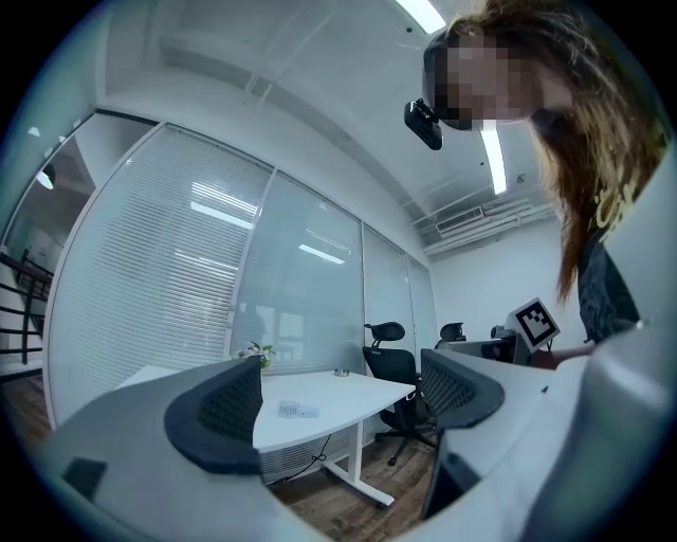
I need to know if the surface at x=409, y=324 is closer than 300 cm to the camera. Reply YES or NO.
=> YES
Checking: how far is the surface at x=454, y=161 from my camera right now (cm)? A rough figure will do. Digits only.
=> 189
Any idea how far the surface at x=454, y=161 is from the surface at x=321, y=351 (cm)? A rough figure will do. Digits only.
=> 313
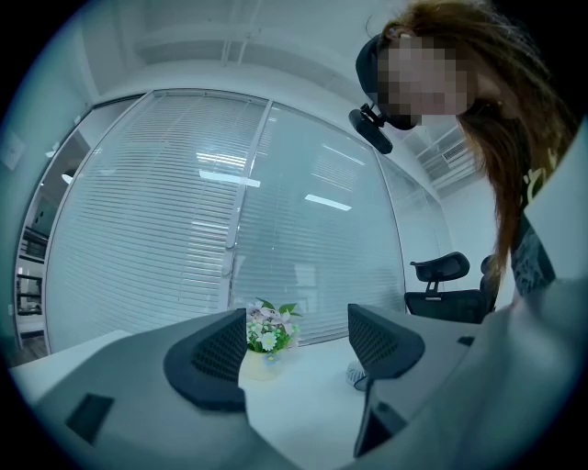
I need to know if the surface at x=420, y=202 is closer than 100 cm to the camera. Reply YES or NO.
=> NO
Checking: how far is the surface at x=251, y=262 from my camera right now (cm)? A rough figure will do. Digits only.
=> 50
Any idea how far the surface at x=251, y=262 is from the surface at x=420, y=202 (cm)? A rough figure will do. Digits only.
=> 199
